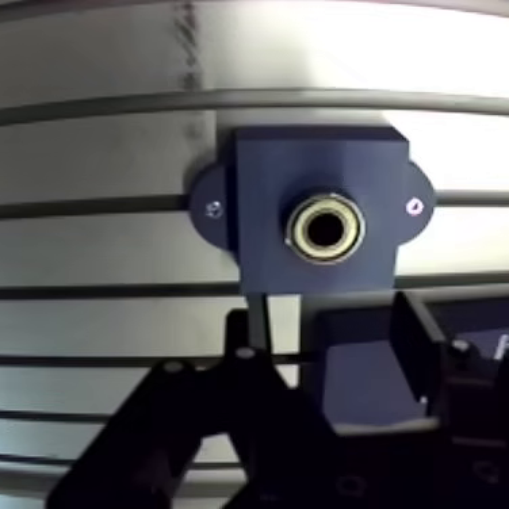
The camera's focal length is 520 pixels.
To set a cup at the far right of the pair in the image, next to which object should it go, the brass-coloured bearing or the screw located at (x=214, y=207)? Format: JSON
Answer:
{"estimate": "the brass-coloured bearing"}
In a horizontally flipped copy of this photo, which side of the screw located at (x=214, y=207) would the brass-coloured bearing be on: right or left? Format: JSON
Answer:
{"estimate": "left"}
